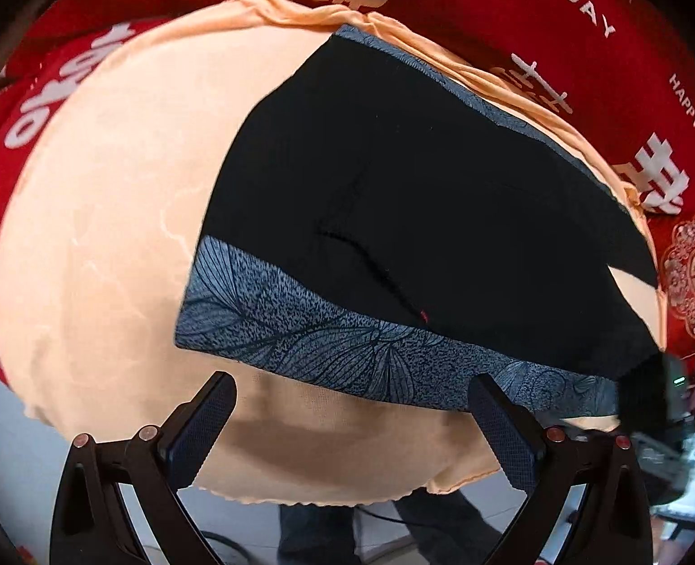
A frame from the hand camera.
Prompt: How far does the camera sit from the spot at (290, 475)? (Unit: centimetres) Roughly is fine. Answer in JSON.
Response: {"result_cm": 16}

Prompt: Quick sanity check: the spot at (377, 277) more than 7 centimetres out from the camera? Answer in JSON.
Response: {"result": true}

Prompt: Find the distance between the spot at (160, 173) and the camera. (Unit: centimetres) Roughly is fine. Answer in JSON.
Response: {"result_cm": 15}

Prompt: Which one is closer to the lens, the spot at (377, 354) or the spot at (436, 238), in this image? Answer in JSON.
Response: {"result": "spot at (377, 354)"}

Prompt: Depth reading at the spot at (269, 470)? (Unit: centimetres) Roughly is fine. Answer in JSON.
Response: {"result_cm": 16}

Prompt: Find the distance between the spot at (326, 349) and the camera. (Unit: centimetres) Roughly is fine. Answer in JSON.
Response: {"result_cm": 15}

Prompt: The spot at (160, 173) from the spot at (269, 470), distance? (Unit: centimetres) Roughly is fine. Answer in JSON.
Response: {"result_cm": 22}

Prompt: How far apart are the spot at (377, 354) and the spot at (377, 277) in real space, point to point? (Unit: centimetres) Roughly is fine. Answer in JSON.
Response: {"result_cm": 4}

